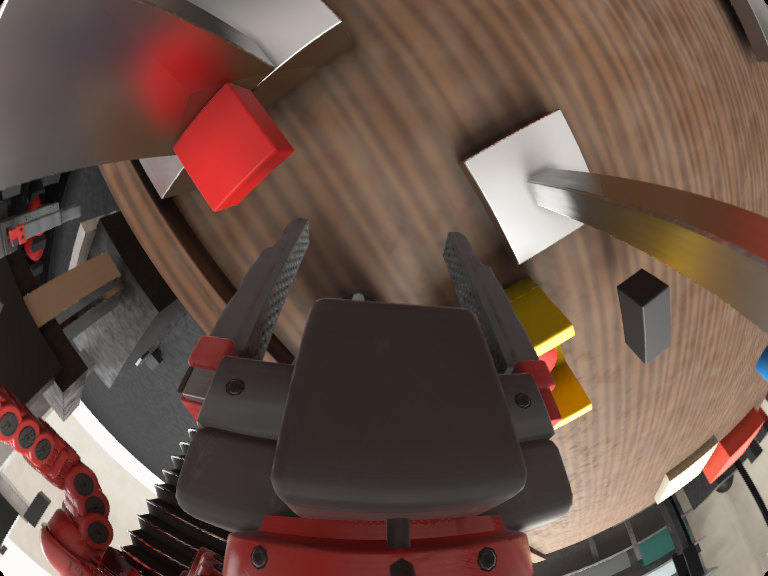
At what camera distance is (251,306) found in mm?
92

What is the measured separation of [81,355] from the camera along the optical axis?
95.2 cm

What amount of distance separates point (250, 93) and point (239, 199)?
0.244ft

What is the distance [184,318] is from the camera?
1.436m

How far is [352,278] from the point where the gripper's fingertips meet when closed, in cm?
11.7

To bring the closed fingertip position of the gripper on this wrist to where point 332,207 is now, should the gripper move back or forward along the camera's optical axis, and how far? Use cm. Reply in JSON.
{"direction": "forward", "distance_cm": 8.4}

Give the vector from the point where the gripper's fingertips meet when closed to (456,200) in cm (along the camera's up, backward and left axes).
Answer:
(4.7, -7.3, -6.7)

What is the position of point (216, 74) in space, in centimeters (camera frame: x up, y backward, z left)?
(12.9, -11.9, 10.1)

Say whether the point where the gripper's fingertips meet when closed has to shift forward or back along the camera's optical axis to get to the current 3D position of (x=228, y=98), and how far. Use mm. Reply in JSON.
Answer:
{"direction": "back", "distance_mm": 40}

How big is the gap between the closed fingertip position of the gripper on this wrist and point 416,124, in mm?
122

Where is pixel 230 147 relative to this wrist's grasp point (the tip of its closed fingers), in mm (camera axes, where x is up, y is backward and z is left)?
(53, 27, 87)

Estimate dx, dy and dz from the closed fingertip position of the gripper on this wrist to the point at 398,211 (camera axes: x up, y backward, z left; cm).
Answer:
(3.8, -8.2, -1.6)

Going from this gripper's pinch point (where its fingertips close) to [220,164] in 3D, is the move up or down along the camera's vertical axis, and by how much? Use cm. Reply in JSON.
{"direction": "up", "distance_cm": 4.5}

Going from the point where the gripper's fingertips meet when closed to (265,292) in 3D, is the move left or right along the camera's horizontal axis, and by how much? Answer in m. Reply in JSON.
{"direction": "left", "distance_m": 0.040}

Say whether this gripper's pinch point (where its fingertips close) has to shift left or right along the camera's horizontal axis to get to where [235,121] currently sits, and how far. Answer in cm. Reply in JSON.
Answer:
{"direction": "left", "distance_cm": 8.3}

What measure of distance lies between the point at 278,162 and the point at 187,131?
68 millimetres

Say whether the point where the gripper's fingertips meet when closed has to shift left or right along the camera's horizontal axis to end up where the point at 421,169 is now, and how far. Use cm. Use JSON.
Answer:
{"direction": "right", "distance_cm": 3.6}

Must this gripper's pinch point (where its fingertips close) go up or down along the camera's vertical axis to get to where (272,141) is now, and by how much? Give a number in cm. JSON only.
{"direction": "up", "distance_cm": 5.3}

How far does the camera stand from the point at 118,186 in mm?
219

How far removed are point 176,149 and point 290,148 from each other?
0.081m
